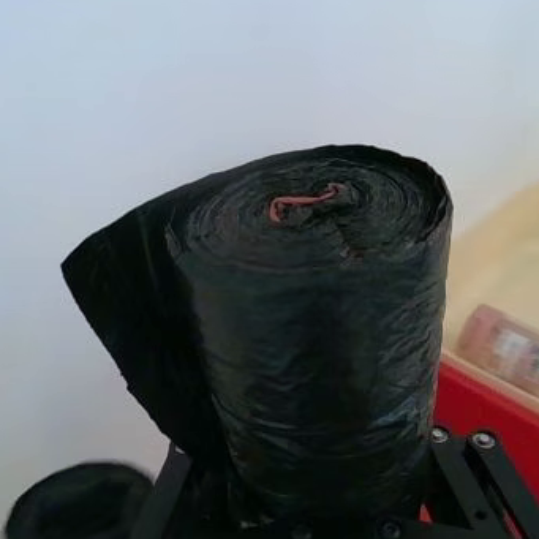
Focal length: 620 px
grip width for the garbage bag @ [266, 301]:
6.1 centimeters.
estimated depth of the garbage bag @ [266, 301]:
9.0 centimeters.
